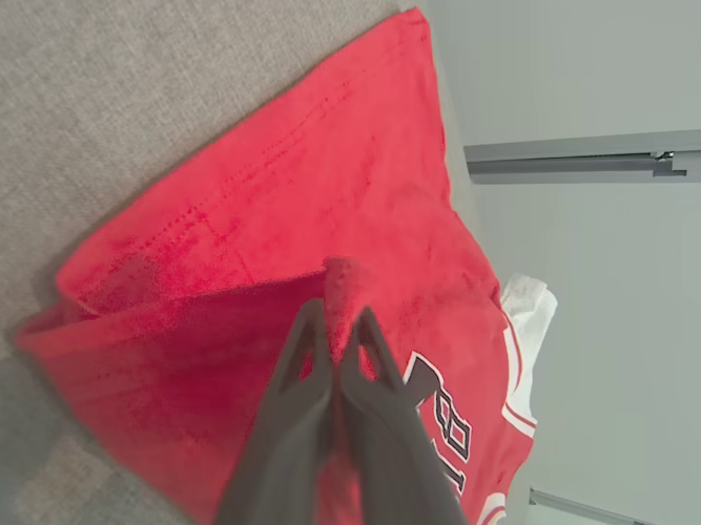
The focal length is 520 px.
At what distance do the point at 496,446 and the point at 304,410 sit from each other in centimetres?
32.7

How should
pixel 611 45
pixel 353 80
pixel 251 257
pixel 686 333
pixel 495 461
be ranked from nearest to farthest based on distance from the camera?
1. pixel 251 257
2. pixel 353 80
3. pixel 495 461
4. pixel 611 45
5. pixel 686 333

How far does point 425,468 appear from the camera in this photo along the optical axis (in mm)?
67

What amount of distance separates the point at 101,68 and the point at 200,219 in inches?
1.83

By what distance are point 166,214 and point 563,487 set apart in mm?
1373

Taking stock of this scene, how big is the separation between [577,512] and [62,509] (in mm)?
1437

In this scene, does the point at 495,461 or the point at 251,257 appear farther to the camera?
the point at 495,461

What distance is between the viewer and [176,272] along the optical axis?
0.477ft

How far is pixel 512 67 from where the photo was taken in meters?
0.595

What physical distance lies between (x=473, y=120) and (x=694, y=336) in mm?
472

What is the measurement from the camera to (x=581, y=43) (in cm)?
54.7

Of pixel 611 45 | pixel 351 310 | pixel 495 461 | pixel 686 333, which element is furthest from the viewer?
pixel 686 333

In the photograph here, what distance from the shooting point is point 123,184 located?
134 mm

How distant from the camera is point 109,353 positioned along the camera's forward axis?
11.6cm

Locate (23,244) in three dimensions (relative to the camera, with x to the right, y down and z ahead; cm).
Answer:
(-7.4, -0.4, 11.5)

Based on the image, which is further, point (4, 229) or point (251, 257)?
point (251, 257)

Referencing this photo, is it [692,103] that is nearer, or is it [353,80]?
[353,80]

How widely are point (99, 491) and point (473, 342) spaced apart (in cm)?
22.8

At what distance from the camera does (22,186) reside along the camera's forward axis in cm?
11.4

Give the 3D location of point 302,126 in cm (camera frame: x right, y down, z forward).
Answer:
(-1.8, -4.9, 18.9)

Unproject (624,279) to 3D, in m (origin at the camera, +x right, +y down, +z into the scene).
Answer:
(0.398, 0.026, 0.750)

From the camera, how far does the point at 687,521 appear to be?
44.14 inches

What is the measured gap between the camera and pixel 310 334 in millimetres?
93
